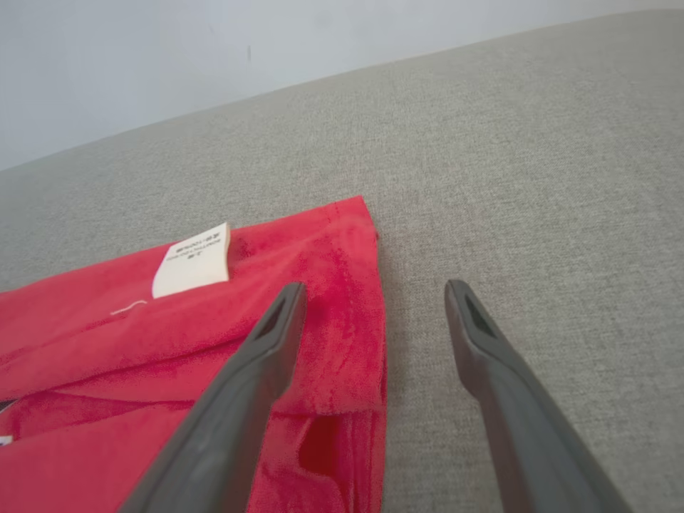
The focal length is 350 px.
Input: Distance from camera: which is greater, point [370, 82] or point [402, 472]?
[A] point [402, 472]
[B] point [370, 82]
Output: [B]
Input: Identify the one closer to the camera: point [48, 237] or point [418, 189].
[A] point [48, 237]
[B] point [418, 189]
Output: [B]
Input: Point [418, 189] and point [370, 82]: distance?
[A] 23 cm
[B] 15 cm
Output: [B]
